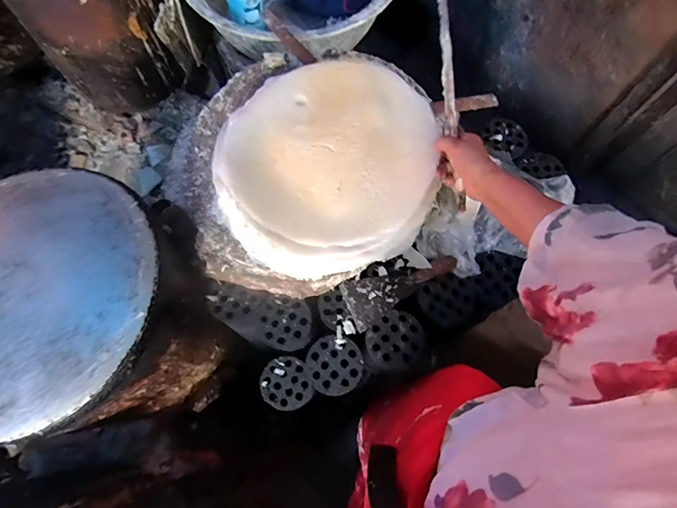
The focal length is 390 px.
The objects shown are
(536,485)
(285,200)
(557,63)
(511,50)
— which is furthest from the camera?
(511,50)

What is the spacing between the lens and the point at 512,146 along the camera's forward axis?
79.4 cm

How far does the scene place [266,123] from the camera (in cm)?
63.9

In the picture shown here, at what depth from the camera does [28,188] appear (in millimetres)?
585

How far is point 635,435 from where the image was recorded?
0.19m

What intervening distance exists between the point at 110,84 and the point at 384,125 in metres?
0.80

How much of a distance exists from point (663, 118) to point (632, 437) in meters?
1.45

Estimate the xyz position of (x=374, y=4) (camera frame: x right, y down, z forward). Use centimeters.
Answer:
(7.7, -53.2, 83.4)

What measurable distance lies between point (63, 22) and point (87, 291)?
67.6 cm

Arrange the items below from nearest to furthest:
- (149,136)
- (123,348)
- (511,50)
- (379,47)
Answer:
(123,348) → (149,136) → (511,50) → (379,47)

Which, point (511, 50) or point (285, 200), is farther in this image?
point (511, 50)

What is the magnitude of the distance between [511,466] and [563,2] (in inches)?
53.88

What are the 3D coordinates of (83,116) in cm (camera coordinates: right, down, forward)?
(-72.7, -39.3, 111.4)

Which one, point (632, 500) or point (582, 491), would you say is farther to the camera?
point (582, 491)

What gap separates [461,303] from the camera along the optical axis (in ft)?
2.31

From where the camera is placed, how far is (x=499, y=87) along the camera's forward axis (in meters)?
1.57

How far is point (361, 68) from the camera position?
654 mm

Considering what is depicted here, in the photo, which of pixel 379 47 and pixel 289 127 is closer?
pixel 289 127

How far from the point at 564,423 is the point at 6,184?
0.77 m

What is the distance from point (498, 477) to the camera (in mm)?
254

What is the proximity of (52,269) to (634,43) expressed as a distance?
4.835 feet

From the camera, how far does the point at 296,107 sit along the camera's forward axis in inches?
25.43

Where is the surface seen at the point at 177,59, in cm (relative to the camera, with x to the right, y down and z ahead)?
(-41.6, -50.4, 101.1)
